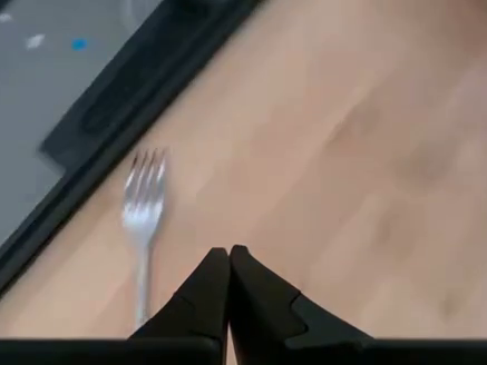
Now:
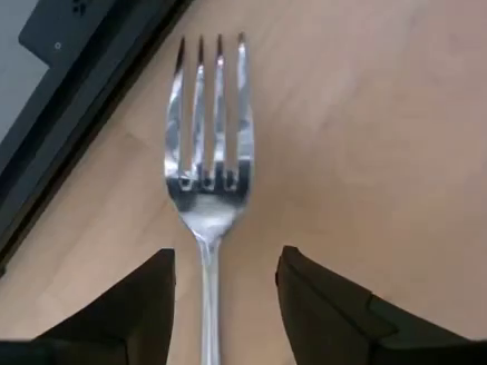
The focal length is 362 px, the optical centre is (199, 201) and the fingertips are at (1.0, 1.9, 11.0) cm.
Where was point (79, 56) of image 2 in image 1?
[87, 161]
